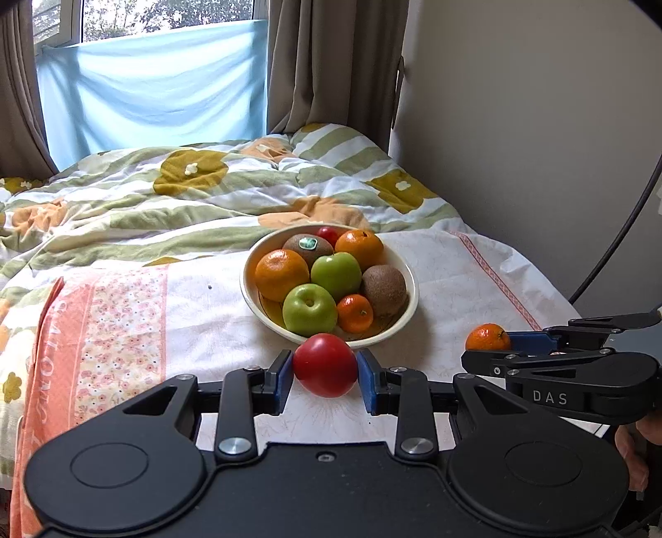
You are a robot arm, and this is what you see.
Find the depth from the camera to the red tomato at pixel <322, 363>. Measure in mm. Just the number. 138
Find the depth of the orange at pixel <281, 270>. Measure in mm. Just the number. 316
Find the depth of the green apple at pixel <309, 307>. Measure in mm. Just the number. 281
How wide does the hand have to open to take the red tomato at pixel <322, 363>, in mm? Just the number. 28
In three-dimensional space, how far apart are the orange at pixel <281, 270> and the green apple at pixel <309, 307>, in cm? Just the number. 5.9
